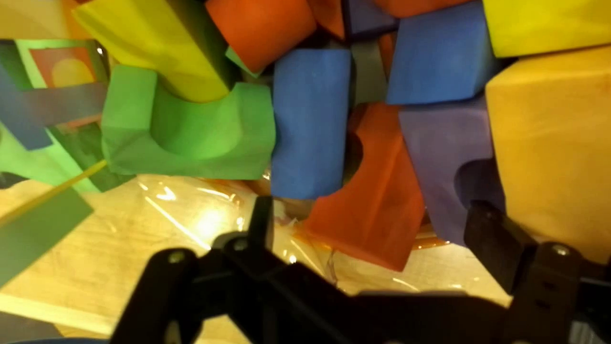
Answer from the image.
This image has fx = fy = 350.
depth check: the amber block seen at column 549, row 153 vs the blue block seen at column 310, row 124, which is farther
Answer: the blue block
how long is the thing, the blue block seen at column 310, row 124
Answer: ~7.0 cm
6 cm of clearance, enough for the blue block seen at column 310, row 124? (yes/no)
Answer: yes
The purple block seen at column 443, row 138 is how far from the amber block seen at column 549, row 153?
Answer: ~3.6 cm
